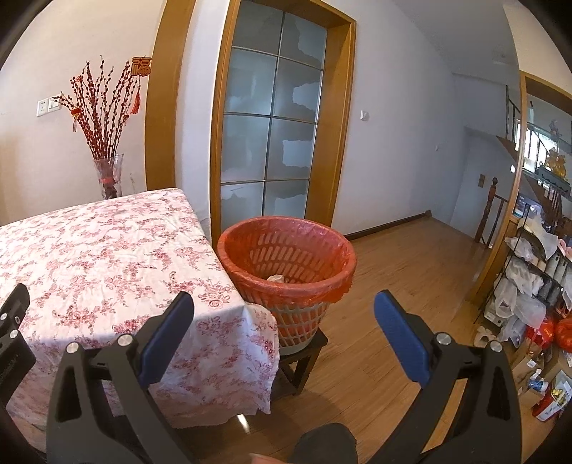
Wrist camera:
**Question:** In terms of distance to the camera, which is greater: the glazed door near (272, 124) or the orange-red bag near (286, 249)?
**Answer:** The glazed door sits farther back.

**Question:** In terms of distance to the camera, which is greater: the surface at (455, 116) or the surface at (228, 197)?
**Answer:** The surface at (455, 116) sits farther back.

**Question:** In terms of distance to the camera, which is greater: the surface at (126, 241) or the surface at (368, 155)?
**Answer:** The surface at (368, 155) sits farther back.

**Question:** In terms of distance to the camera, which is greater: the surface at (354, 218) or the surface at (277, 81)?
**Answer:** The surface at (354, 218) sits farther back.

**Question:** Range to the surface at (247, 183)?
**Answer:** About 5.4 feet from the camera.

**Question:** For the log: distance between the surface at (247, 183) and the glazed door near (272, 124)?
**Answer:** I get 1.6 feet.

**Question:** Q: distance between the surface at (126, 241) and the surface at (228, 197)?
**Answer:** About 4.2 feet.

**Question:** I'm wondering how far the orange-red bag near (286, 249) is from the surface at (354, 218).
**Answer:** 5.5 feet or so.

